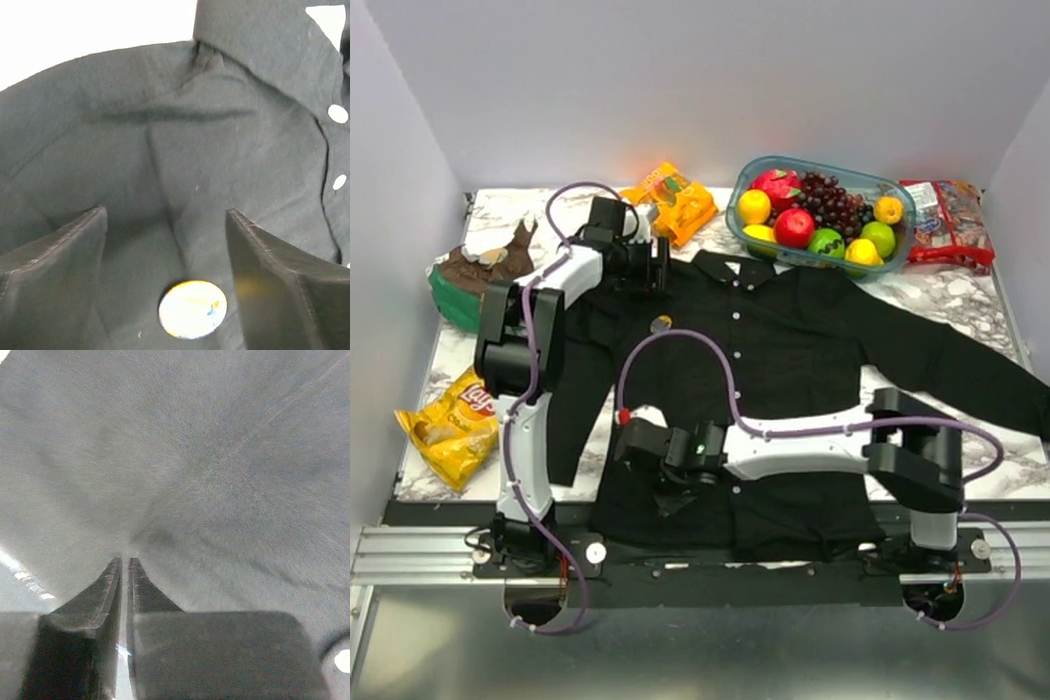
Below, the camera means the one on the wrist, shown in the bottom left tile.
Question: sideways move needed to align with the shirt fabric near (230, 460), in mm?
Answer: right 46 millimeters

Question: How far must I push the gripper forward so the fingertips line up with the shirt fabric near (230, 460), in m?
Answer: around 0.018 meters

